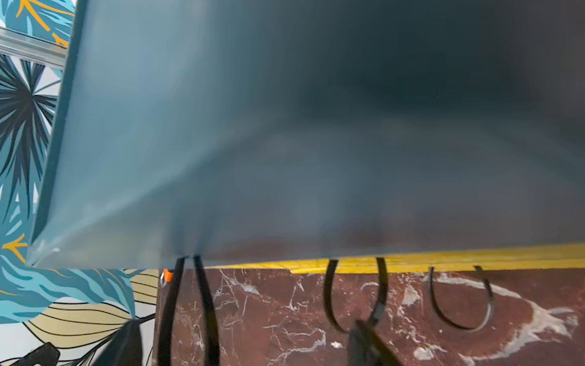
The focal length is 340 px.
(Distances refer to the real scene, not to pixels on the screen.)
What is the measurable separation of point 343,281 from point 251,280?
5.26 inches

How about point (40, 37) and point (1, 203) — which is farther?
point (40, 37)

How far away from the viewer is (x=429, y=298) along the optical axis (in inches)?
9.84

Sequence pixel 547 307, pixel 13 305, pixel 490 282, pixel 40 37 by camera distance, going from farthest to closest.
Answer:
pixel 40 37 > pixel 13 305 > pixel 490 282 > pixel 547 307

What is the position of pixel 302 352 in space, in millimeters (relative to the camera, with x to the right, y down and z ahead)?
(6, 139, 331)

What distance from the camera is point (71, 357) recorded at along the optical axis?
0.576 m

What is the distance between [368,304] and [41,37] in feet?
2.291

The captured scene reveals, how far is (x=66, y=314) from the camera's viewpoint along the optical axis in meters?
0.577

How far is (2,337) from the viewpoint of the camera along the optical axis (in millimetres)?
514

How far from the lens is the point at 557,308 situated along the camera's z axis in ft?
0.663

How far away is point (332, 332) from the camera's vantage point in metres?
0.308

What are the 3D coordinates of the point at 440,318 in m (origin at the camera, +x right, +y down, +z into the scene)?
(0.091, 0.078, 0.244)

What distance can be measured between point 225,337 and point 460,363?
0.274 m

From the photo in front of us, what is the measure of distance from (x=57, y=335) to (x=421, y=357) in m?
0.595

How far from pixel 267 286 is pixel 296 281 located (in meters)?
0.046

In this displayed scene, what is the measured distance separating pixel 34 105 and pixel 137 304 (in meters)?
0.409

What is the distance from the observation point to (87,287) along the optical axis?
0.604 meters

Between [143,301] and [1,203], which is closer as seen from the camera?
[1,203]

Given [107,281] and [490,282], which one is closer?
[490,282]

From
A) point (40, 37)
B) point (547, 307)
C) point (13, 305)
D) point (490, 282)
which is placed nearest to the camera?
point (547, 307)

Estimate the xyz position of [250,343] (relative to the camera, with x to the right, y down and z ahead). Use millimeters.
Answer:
(-49, 160, 389)

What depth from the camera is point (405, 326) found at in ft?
0.853

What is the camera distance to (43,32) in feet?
1.832
